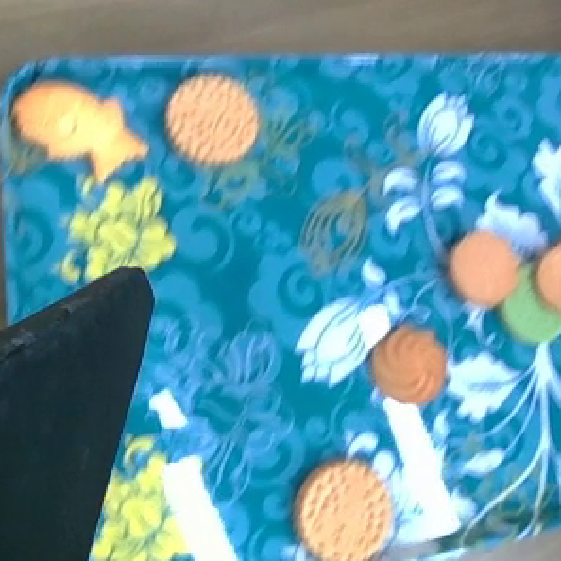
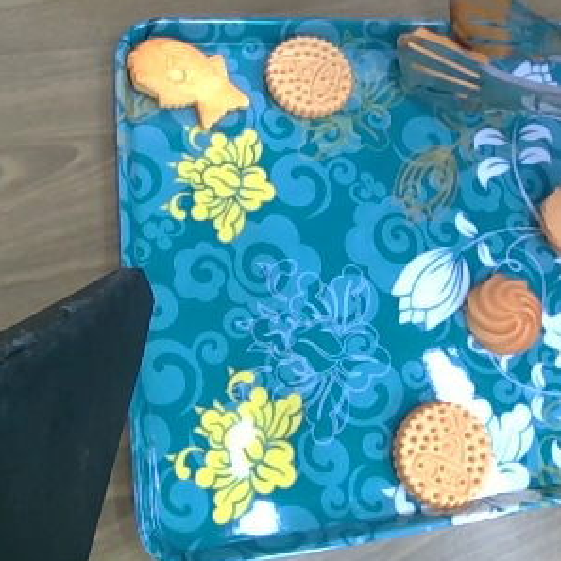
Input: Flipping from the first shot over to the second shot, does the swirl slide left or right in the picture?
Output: Right
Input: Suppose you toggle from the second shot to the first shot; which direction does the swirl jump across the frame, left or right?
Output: Left
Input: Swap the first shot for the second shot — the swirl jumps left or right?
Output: Right
